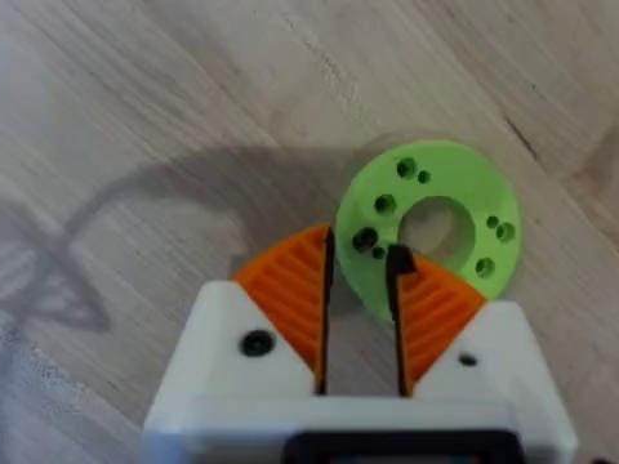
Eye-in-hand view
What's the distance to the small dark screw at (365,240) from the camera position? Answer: 20.1 cm
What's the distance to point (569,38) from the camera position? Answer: 22.7 cm
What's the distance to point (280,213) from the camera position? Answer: 22.0 cm
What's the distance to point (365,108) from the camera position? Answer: 22.0 cm
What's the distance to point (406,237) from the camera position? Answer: 22.4 cm
